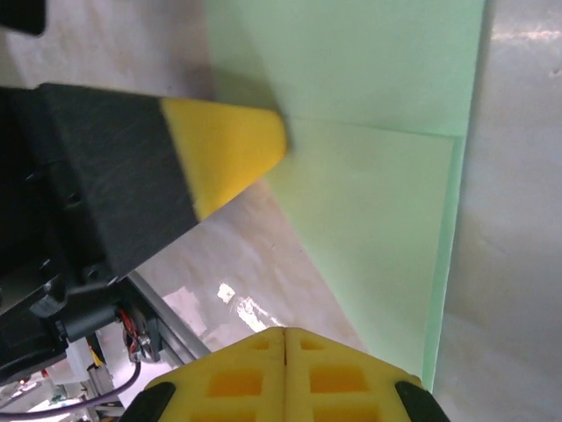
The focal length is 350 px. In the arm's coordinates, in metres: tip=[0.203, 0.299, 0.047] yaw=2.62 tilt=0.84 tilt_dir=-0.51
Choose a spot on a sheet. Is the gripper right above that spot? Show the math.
Sheet: at (378, 175)
Going straight down, the gripper lands at: (364, 287)
Gap right in the picture ≈ 0.000 m
Gap up in the picture ≈ 0.040 m
Picture right, in the arm's axes = (cos(yaw), sin(yaw)) = (cos(2.62), sin(2.62)) = (-0.867, 0.498)
Picture up, in the arm's axes = (-sin(yaw), cos(yaw)) = (-0.498, -0.867)
Move = gap right × picture right + gap up × picture up = 0.000 × (-0.867, 0.498) + 0.040 × (-0.498, -0.867) = (-0.020, -0.035) m
Target = tip + move = (0.203, 0.299) + (-0.020, -0.035) = (0.183, 0.264) m
Distance to move = √((-0.020)² + (-0.035)²) = 0.040 m
Lined up (within 0.02 m)? 0.040 ≥ 0.02, so no
